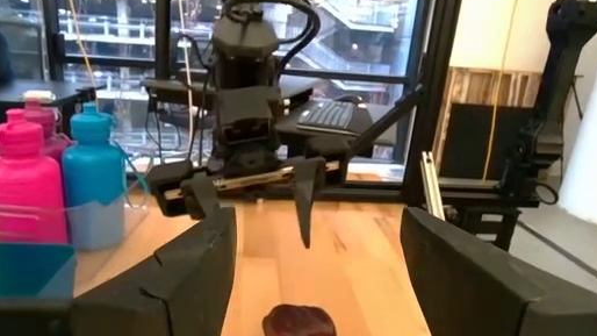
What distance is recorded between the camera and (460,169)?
3.341m

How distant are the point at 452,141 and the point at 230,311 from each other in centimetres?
316.4

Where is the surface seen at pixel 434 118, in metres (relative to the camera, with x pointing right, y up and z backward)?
(0.260, 0.096, -0.727)

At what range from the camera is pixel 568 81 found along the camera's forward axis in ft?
2.285

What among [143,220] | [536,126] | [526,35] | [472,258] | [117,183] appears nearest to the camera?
[472,258]

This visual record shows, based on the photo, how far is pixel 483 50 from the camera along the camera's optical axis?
317.0 cm

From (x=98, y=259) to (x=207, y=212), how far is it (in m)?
0.255

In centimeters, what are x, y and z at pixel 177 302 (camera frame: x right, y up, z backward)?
(-2.0, -2.3, -6.3)

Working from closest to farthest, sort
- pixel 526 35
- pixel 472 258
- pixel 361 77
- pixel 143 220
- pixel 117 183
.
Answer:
pixel 472 258 < pixel 117 183 < pixel 143 220 < pixel 361 77 < pixel 526 35

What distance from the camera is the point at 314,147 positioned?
0.369m

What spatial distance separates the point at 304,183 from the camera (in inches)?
14.35

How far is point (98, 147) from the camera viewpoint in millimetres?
482

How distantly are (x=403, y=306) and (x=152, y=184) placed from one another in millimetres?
334

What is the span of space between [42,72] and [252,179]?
124.43 inches

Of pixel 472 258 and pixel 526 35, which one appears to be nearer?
pixel 472 258

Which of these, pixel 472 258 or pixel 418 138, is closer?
pixel 472 258

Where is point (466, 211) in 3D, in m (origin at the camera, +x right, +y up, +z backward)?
(0.348, -0.089, -0.798)

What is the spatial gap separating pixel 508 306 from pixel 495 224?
854 millimetres

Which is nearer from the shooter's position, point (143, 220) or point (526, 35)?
point (143, 220)

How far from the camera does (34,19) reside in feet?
8.740

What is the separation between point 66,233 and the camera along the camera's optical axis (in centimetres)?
46.3

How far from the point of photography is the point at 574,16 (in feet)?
2.110

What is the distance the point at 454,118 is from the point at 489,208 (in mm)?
2610
